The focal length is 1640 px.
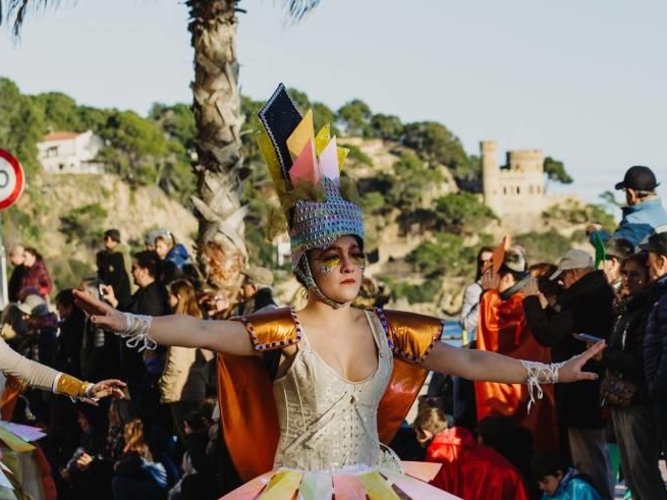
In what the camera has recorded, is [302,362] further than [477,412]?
No

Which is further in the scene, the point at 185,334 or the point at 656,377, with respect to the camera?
the point at 656,377

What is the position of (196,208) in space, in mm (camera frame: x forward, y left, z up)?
(13925, 1166, 354)

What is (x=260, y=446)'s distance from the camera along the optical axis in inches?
244

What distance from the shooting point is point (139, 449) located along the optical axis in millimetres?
12317

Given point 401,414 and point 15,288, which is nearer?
point 401,414

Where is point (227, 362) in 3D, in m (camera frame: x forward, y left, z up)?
(6.15, 0.40, -0.42)

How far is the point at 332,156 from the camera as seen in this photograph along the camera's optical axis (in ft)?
20.5

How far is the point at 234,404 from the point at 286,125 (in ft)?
3.54

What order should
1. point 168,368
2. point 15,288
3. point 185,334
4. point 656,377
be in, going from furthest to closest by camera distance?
point 15,288, point 168,368, point 656,377, point 185,334

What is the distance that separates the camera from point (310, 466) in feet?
19.7

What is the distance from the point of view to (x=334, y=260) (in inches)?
239

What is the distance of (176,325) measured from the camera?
5.80 meters

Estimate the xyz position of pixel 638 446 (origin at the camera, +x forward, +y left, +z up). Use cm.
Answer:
(889, -166, -107)

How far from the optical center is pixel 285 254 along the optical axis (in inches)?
298

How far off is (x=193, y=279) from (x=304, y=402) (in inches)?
298

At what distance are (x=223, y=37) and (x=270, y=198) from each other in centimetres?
706

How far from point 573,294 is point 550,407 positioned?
0.93 meters

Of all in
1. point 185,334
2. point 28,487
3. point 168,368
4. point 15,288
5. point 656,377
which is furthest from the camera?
point 15,288

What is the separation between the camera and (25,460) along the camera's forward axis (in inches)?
401

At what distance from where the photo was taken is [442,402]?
36.4ft

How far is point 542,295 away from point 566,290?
645 millimetres

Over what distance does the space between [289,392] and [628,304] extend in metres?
3.42
